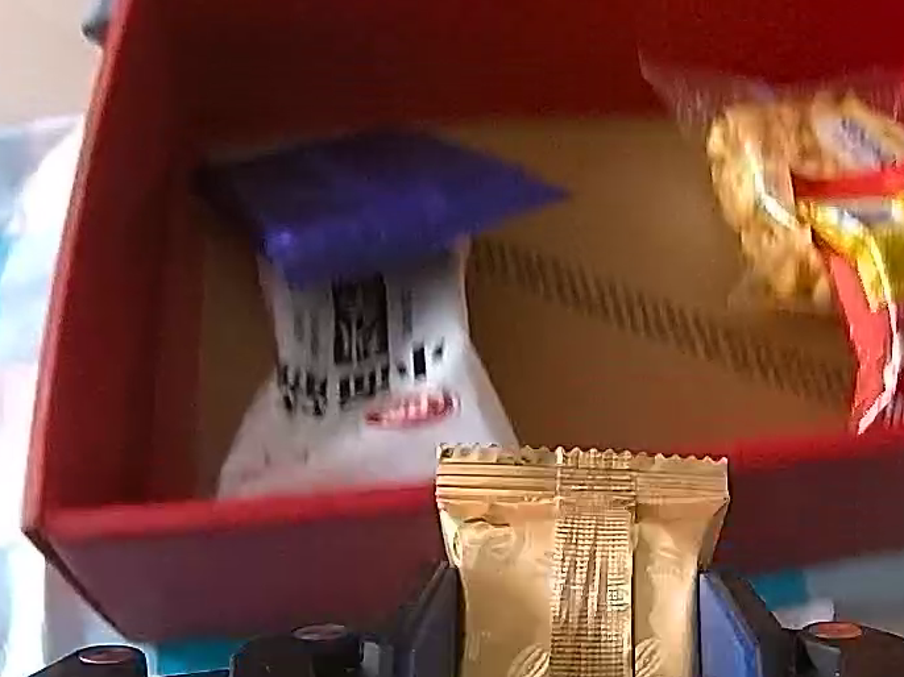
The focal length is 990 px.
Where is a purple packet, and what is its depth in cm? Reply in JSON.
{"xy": [377, 199], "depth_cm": 24.4}
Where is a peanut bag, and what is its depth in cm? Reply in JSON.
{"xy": [799, 173], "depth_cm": 27.2}
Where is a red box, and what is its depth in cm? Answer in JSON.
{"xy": [377, 541], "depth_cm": 18.9}
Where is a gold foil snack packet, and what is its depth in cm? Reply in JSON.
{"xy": [581, 660], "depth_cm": 14.0}
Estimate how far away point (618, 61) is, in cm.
32.2
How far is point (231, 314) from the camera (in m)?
0.27
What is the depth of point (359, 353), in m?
0.24
